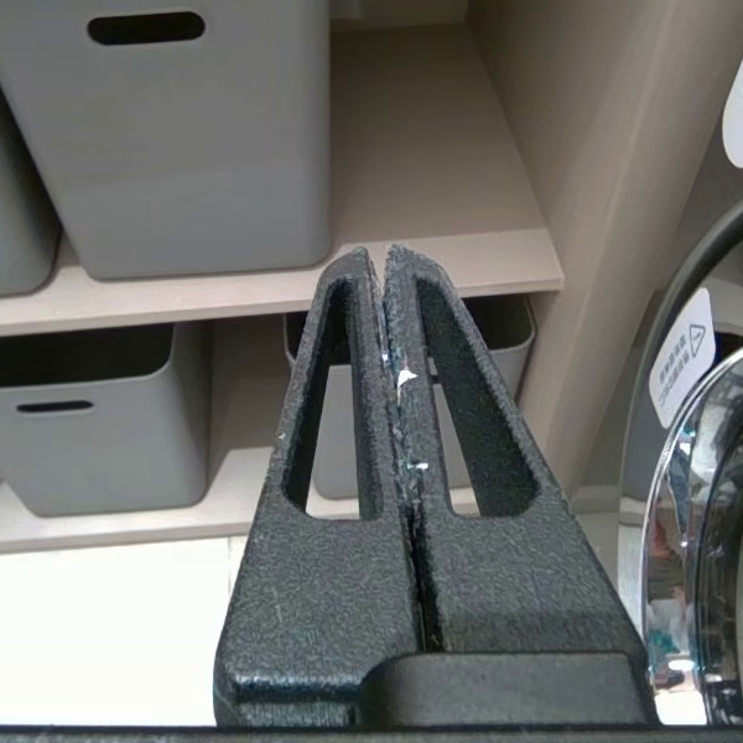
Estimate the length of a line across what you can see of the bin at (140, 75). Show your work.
Real span ~ 22.9 cm
Edge pixels: (3, 85), (328, 62)
Span in pixels = sqrt((328 - 3)**2 + (85 - 62)**2) = 326 px
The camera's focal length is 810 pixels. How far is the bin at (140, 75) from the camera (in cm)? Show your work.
Depth = focal length * real span / span in pixels = 810 * 22.9 / 326 = 56.9 cm
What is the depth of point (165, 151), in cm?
61.9
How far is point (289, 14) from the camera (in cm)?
53.0
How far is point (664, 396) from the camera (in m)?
0.51
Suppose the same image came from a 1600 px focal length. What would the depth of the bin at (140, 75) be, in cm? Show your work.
Depth = focal length * real span / span in pixels = 1600 * 22.9 / 326 = 112.4 cm
